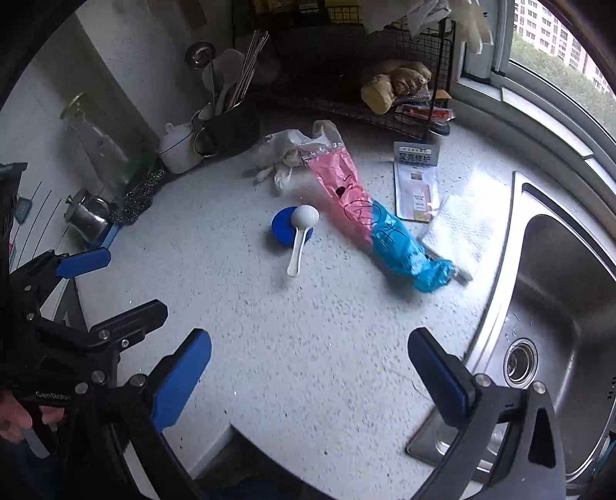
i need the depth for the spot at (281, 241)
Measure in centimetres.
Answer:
23.4
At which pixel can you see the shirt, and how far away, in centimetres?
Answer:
not in frame
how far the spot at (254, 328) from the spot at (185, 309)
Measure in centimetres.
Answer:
9.3
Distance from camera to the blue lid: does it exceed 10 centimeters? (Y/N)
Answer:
Y
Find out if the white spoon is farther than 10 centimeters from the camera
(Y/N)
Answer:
Y
